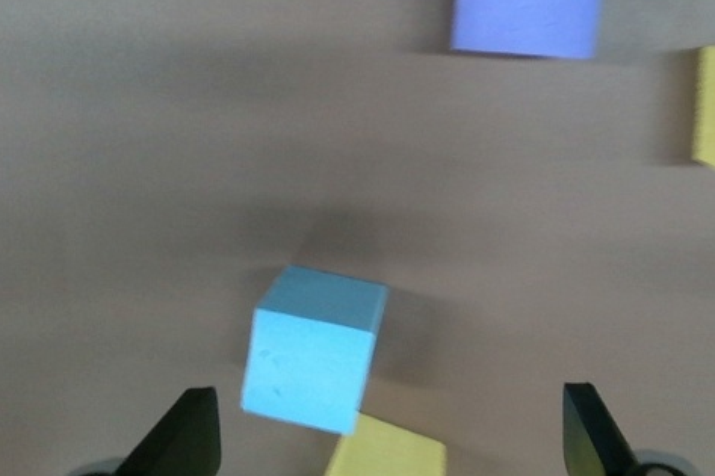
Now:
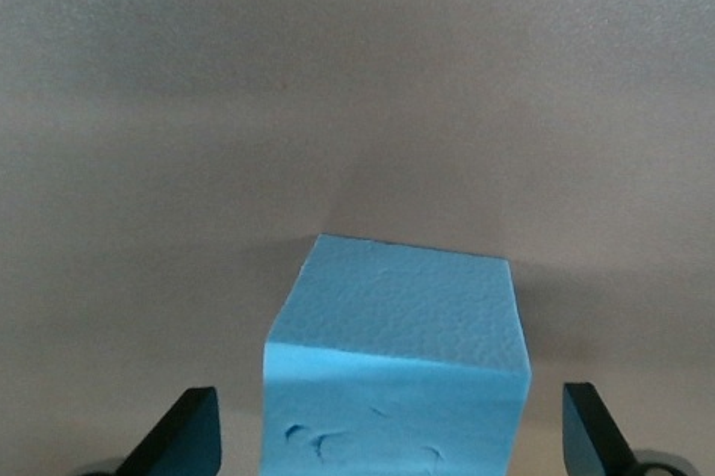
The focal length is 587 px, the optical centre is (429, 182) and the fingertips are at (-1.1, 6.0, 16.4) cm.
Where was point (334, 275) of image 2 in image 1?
[292, 285]
